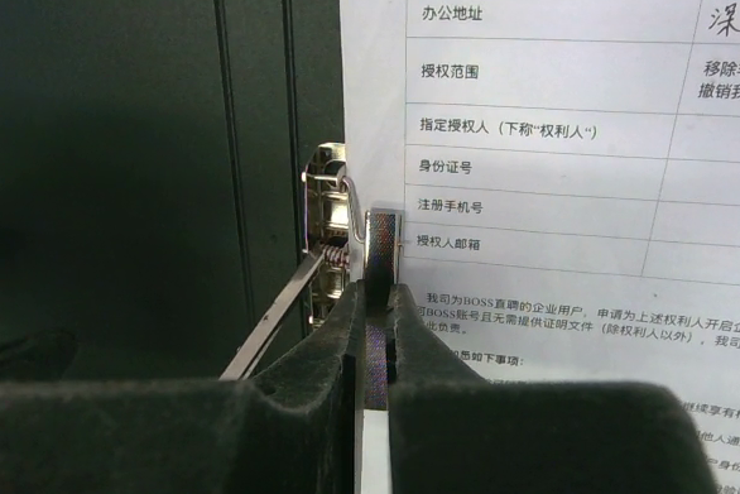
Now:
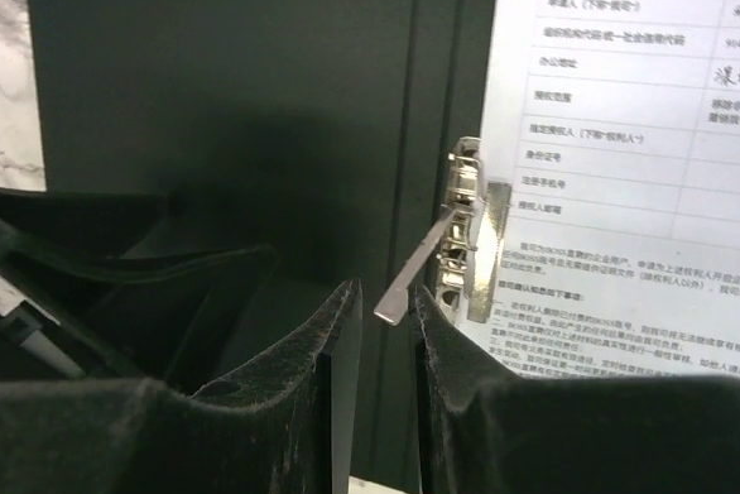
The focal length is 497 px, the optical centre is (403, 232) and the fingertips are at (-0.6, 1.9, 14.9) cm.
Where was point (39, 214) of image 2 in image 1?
out of view
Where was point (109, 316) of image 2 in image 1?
out of view
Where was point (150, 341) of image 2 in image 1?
out of view
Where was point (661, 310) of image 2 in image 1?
[633, 372]
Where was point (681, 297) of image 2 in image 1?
[661, 354]
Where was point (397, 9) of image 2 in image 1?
out of view
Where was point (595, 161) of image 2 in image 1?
[524, 169]
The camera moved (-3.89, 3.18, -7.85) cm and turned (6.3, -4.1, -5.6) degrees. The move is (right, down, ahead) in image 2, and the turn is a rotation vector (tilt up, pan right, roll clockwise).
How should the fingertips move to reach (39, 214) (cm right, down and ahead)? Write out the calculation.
Match in image 1: out of view, so can't triangulate
Depth by eye ≈ 23.0 cm
Right of the camera ≈ -17.1 cm
Down from the camera ≈ -0.9 cm
From the fingertips = (right, down, depth) - fingertips = (-17.1, -0.9, 23.0) - (-0.6, 1.9, 14.9) = (-16.5, -2.8, 8.1) cm
Between the fingers? no
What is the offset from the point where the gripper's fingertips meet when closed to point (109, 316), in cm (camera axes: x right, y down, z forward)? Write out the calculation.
Match in image 1: out of view, so can't triangulate
Depth by eye ≈ 16.8 cm
Right of the camera ≈ -10.1 cm
Down from the camera ≈ 2.9 cm
From the fingertips = (right, down, depth) - fingertips = (-10.1, 2.9, 16.8) - (-0.6, 1.9, 14.9) = (-9.5, 1.0, 1.9) cm
Between the fingers? no
